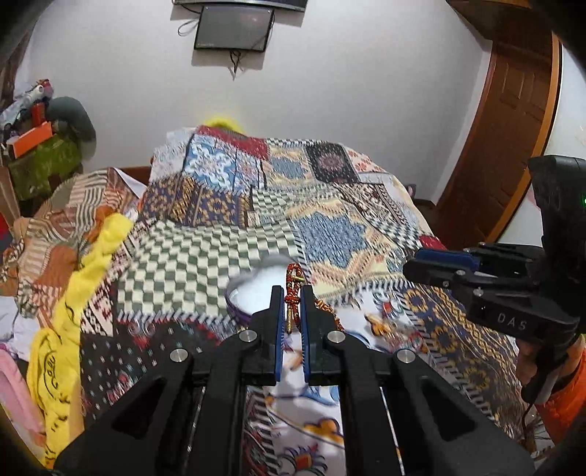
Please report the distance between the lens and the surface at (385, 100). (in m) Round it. ~1.29 metres.
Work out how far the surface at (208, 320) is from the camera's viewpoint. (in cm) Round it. ~24 centimetres.
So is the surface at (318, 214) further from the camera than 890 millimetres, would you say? No.
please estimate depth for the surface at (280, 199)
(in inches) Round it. ~20 inches.
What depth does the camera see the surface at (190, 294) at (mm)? ~248 millimetres.
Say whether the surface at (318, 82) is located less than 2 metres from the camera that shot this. Yes.
